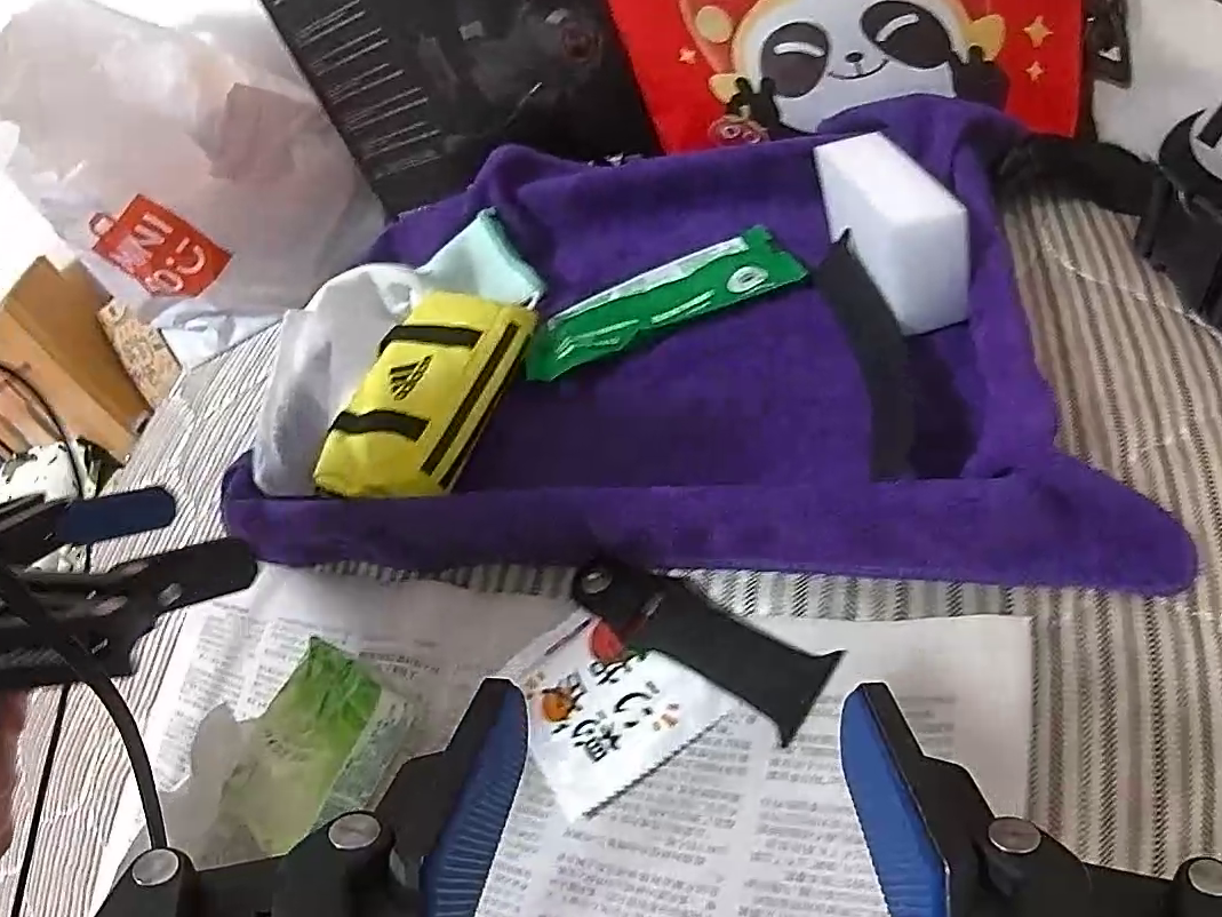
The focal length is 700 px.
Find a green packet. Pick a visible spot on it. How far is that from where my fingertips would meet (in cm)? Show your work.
Where the fingertips would meet: pixel (691, 710), depth ≈ 12.9 cm
Green packet: pixel (742, 268), depth ≈ 29.6 cm
Forward = object depth - fingertip depth = 29.6 - 12.9 = 16.7 cm
Right of the fingertips ≈ 2.4 cm
Down from the fingertips ≈ -14.6 cm
Straight-line distance = √(forward² + right² + down²) = √(16.7² + 2.4² + (-14.6)²) = 22.3 cm
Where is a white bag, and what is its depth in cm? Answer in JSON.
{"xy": [190, 175], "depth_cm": 31.7}
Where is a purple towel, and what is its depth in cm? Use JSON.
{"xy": [717, 444], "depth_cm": 25.5}
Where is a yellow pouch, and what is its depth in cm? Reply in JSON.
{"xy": [406, 433], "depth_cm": 25.7}
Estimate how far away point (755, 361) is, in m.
0.271
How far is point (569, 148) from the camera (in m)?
0.371
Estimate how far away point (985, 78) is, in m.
0.266
